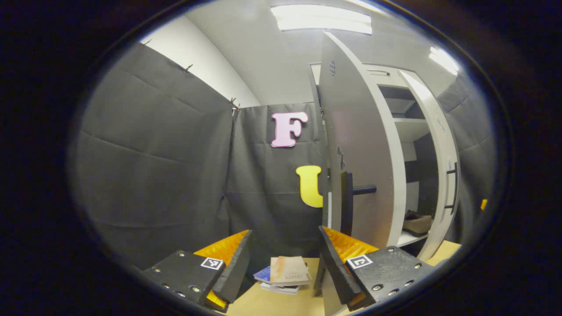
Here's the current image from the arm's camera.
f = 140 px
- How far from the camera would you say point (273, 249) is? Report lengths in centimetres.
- 81 centimetres
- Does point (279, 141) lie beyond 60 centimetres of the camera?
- yep
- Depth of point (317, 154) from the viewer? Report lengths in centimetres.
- 92 centimetres
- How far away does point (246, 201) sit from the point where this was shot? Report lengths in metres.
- 0.91 metres
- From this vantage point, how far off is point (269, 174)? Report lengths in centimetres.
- 93 centimetres
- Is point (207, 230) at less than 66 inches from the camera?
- yep
